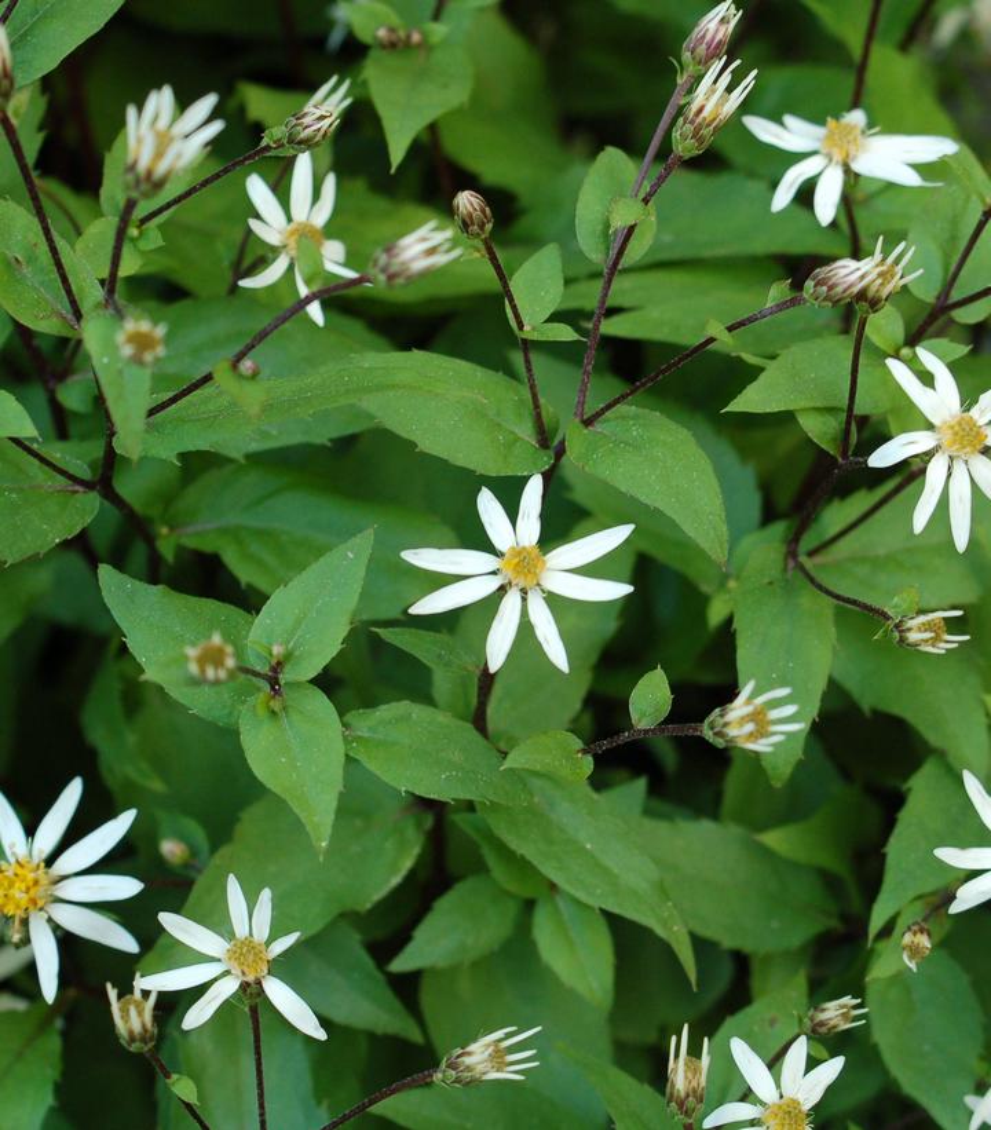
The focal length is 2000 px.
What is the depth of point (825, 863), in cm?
30.3
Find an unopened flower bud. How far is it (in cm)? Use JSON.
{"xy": [487, 1060], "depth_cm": 23.7}
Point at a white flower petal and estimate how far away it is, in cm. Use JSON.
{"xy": [456, 595], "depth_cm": 25.0}
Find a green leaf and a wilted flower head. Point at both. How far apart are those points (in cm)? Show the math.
Green leaf: pixel (430, 753), depth ≈ 25.2 cm
Wilted flower head: pixel (165, 139), depth ≈ 21.7 cm
Difference across the image ≈ 7.5 cm
Depth difference = 25.2 - 21.7 = 3.5 cm
Total distance = √(difference across the image² + depth difference²) = √(7.5² + 3.5²) = 8.3 cm
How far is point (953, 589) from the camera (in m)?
0.29
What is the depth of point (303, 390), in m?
0.25
